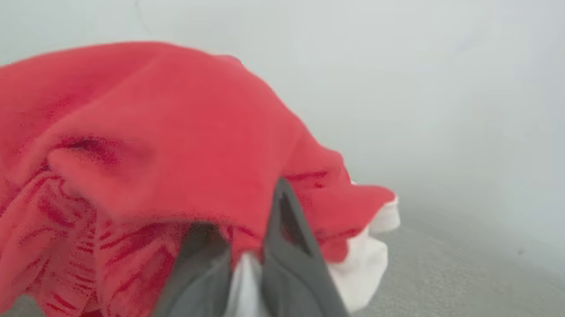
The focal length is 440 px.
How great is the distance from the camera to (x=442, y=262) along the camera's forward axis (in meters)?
0.364

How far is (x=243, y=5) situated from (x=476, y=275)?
31.1 cm

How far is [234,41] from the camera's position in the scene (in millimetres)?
441

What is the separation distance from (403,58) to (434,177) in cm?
15.9

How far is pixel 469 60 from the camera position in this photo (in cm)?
41.0

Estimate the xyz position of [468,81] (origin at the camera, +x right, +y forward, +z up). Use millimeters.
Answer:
(172, 424, 73)

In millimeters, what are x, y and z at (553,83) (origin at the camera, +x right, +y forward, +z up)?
(239, 404, 67)

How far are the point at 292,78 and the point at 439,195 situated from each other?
0.739 feet

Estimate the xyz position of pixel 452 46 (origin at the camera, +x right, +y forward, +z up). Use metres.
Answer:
(0.151, 0.403, 0.101)

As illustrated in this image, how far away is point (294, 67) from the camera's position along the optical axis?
44.9cm

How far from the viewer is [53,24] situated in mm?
471

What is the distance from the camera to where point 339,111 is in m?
0.474

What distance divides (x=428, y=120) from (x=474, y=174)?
0.090 meters

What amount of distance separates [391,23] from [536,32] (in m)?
0.117

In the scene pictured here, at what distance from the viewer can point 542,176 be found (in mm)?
482

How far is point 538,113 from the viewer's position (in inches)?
16.95

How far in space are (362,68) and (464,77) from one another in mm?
93

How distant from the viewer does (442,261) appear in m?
0.364
